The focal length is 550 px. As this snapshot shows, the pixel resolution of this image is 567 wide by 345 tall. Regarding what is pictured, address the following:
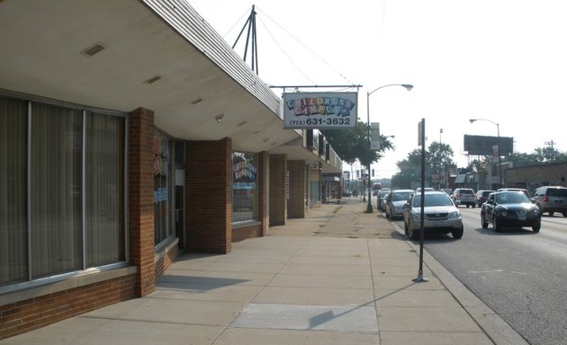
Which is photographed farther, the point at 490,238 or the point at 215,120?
the point at 490,238

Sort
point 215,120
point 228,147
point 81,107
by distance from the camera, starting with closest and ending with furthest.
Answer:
point 81,107 → point 215,120 → point 228,147

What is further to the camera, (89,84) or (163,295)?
(163,295)

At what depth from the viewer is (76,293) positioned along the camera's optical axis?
6.91 meters

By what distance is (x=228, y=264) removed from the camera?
1154 centimetres

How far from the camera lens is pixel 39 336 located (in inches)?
235

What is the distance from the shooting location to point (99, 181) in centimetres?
760

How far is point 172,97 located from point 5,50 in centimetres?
331

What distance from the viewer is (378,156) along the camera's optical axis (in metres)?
70.6

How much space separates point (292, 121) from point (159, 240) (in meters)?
5.38

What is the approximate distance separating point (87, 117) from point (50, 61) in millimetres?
1931

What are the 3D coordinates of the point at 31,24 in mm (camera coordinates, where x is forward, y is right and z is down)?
(4645, -2137, -1258)

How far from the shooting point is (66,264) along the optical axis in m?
6.91

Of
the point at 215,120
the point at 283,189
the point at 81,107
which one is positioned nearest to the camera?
the point at 81,107

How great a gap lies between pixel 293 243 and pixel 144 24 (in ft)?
36.7

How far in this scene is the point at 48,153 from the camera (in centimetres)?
665

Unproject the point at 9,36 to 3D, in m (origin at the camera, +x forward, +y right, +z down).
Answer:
(4.70, -2.36, -1.17)

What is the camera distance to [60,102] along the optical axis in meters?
6.75

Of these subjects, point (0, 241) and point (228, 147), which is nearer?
point (0, 241)

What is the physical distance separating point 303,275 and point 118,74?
555 centimetres

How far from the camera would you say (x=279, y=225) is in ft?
74.2

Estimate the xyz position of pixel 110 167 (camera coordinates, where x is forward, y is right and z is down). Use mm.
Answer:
(7828, -2481, -71)

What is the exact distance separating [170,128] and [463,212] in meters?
28.8
